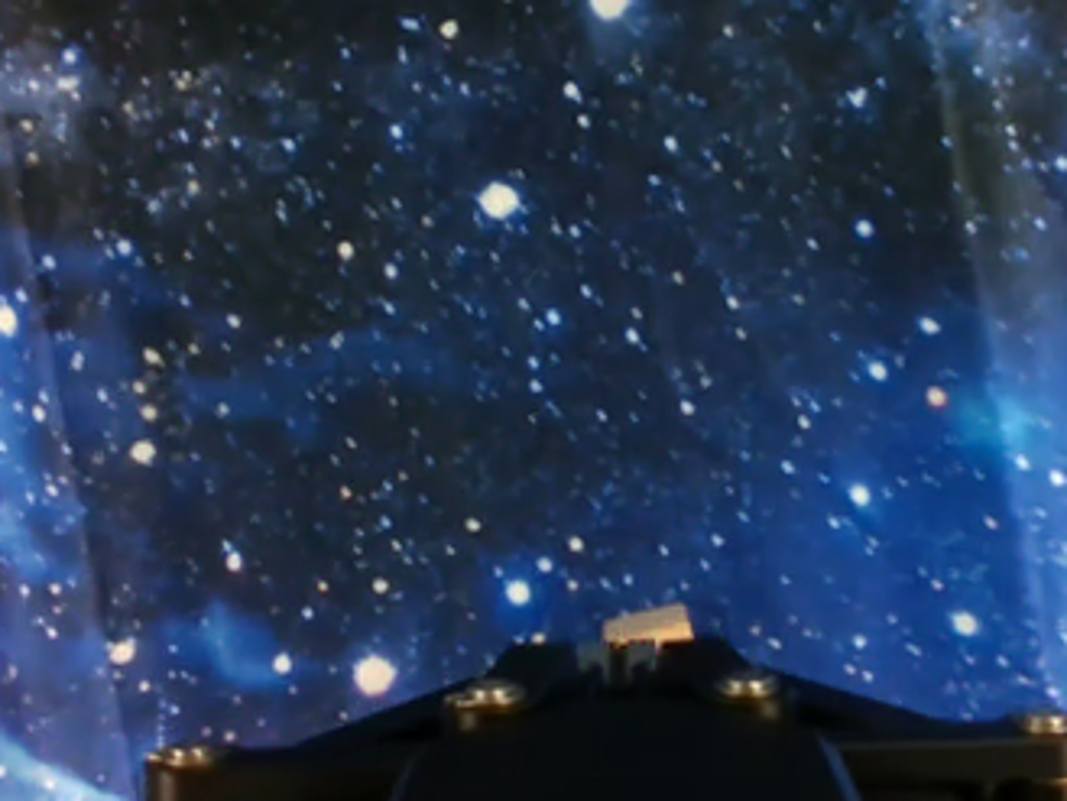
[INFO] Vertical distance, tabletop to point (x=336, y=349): 0.0 centimetres
